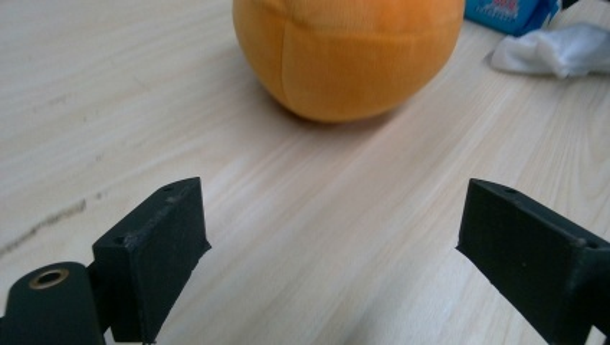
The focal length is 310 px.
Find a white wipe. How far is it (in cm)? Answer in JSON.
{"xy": [566, 52], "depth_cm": 25.7}
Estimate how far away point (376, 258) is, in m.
0.146
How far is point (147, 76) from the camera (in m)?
0.211
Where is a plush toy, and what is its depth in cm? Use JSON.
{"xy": [344, 55], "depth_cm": 13.6}
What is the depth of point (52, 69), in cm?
20.5
